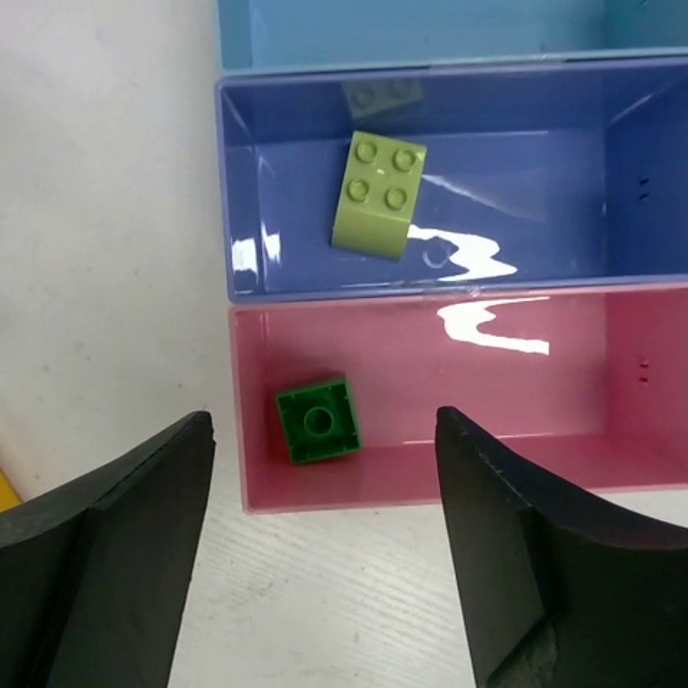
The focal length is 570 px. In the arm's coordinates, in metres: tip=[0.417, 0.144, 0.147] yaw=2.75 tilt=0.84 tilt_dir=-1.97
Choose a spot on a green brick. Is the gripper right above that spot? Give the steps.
Green brick: pixel (318, 419)
Spot straight below the gripper: (332, 384)
Error right in the image ≈ -0.007 m
Error up in the image ≈ -0.016 m
Image right, in the arm's axes = (cos(yaw), sin(yaw)) = (cos(2.75), sin(2.75)) = (-0.924, 0.382)
Image up, in the arm's axes = (-sin(yaw), cos(yaw)) = (-0.382, -0.924)
Move = error right × image right + error up × image up = -0.007 × (-0.924, 0.382) + (-0.016) × (-0.382, -0.924) = (0.013, 0.012) m
Goal = tip + move = (0.417, 0.144) + (0.013, 0.012) = (0.430, 0.156) m
Distance to move = √(0.013² + 0.012²) = 0.018 m
Lined up (within 0.02 m)? 0.018 < 0.02, so yes
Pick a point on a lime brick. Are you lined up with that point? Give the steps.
Lime brick: pixel (379, 194)
Spot straight below the gripper: (332, 384)
Error right in the image ≈ 0.021 m
Error up in the image ≈ 0.080 m
Image right, in the arm's axes = (cos(yaw), sin(yaw)) = (cos(2.75), sin(2.75)) = (-0.924, 0.382)
Image up, in the arm's axes = (-sin(yaw), cos(yaw)) = (-0.382, -0.924)
Move = error right × image right + error up × image up = 0.021 × (-0.924, 0.382) + 0.080 × (-0.382, -0.924) = (-0.050, -0.066) m
Goal = tip + move = (0.417, 0.144) + (-0.050, -0.066) = (0.367, 0.078) m
Distance to move = √((-0.050)² + (-0.066)²) = 0.083 m
Lined up (within 0.02 m)? 0.083 ≥ 0.02, so no
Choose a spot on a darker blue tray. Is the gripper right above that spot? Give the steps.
Darker blue tray: pixel (556, 199)
Spot straight below the gripper: (332, 384)
Error right in the image ≈ 0.103 m
Error up in the image ≈ 0.081 m
Image right, in the arm's axes = (cos(yaw), sin(yaw)) = (cos(2.75), sin(2.75)) = (-0.924, 0.382)
Image up, in the arm's axes = (-sin(yaw), cos(yaw)) = (-0.382, -0.924)
Move = error right × image right + error up × image up = 0.103 × (-0.924, 0.382) + 0.081 × (-0.382, -0.924) = (-0.126, -0.035) m
Goal = tip + move = (0.417, 0.144) + (-0.126, -0.035) = (0.291, 0.109) m
Distance to move = √((-0.126)² + (-0.035)²) = 0.131 m
Lined up (within 0.02 m)? 0.131 ≥ 0.02, so no
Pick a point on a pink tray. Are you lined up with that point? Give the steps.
Pink tray: pixel (599, 430)
Spot straight below the gripper: (332, 384)
Error right in the image ≈ 0.125 m
Error up in the image ≈ -0.026 m
Image right, in the arm's axes = (cos(yaw), sin(yaw)) = (cos(2.75), sin(2.75)) = (-0.924, 0.382)
Image up, in the arm's axes = (-sin(yaw), cos(yaw)) = (-0.382, -0.924)
Move = error right × image right + error up × image up = 0.125 × (-0.924, 0.382) + (-0.026) × (-0.382, -0.924) = (-0.106, 0.072) m
Goal = tip + move = (0.417, 0.144) + (-0.106, 0.072) = (0.311, 0.216) m
Distance to move = √((-0.106)² + 0.072²) = 0.128 m
Lined up (within 0.02 m)? 0.128 ≥ 0.02, so no
